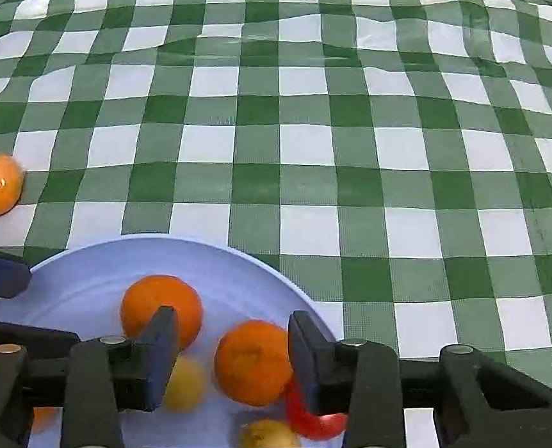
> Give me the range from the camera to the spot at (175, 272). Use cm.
23.7 cm
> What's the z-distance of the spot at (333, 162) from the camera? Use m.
0.289 m
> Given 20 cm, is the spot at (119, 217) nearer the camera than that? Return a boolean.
false
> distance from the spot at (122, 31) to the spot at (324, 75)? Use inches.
6.7 in
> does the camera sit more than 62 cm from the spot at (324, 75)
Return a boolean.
false
